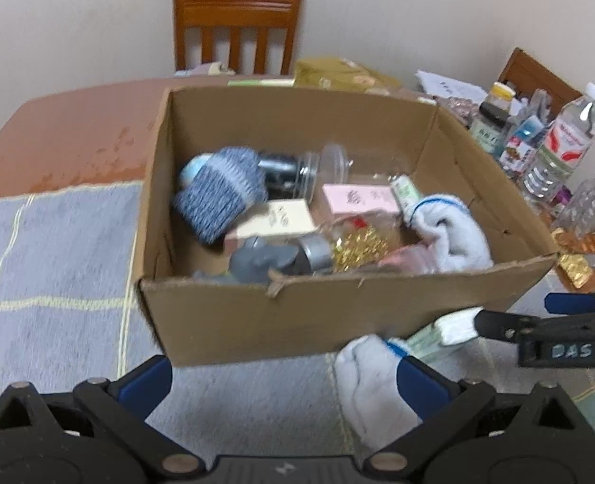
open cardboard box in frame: Yes
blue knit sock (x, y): (222, 194)
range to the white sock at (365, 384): 202 mm
